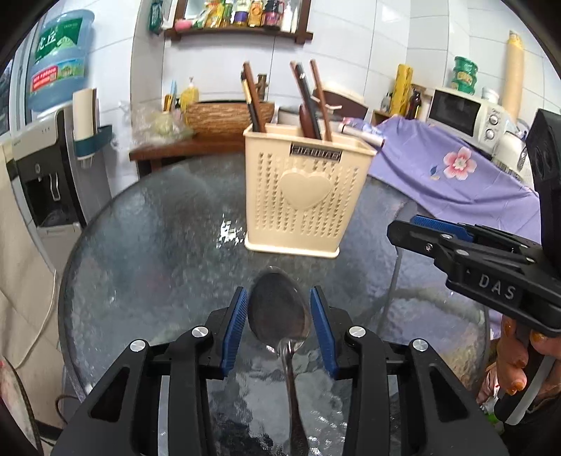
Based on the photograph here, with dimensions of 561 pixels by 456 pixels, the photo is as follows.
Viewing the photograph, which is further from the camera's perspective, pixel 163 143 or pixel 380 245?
pixel 163 143

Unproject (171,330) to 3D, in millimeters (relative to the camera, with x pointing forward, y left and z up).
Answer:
(184, 110, -97)

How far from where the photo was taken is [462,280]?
6.7 cm

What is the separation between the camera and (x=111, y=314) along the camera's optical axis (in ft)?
0.584

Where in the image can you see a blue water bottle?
(58, 60)

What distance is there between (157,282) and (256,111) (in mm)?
239

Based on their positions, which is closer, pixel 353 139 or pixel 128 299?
pixel 128 299

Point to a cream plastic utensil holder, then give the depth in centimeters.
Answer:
(302, 196), 23.8 centimeters

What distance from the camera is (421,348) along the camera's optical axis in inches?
2.36

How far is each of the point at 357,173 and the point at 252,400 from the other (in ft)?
0.804

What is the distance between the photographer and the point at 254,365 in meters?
0.172

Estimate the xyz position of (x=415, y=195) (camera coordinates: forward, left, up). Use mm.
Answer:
(714, -530, 159)

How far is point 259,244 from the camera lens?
291mm

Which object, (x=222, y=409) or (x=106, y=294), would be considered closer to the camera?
(x=222, y=409)

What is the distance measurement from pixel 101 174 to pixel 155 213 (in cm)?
64.7

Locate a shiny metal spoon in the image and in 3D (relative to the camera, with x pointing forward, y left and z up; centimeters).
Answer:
(279, 313), at (12.0, 0.0, -4.5)

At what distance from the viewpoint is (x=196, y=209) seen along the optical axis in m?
0.360

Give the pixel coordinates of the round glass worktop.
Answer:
[147,246]

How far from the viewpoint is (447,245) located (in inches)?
3.50

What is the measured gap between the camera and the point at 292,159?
211 millimetres

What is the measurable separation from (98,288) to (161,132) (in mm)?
714
